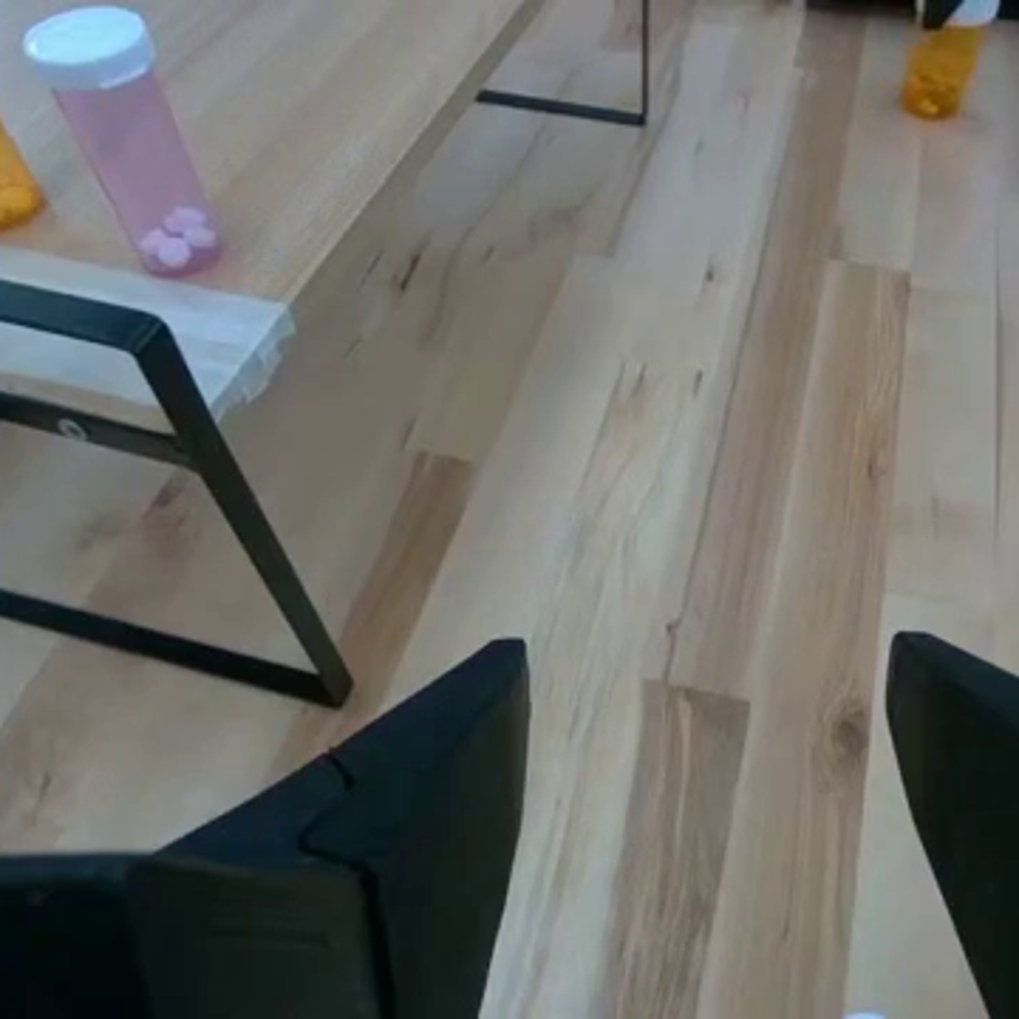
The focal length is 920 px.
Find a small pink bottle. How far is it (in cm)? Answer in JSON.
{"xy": [89, 46], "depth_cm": 20.7}
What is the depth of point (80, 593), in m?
0.363
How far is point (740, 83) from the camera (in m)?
0.591
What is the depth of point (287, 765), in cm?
32.2
